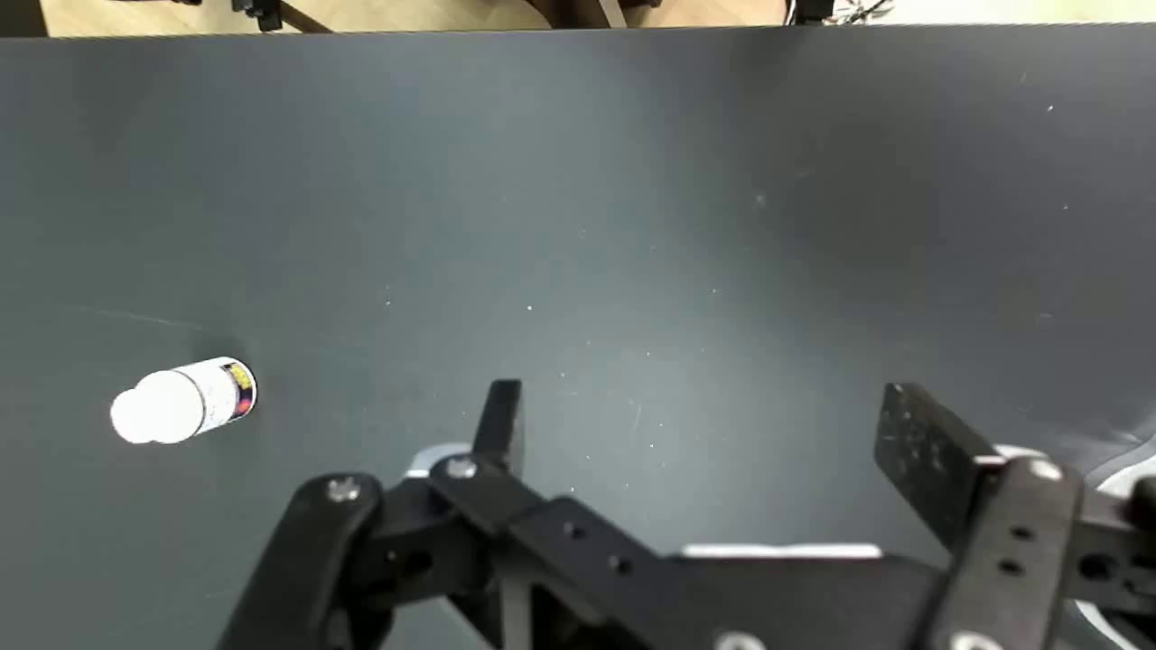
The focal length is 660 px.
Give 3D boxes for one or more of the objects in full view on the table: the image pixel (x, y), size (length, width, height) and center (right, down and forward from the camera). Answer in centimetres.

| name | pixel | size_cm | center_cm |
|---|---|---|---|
| white plastic bottle | [178, 404] | [5.9, 5.0, 9.2] | [-31.7, 5.7, 54.4] |

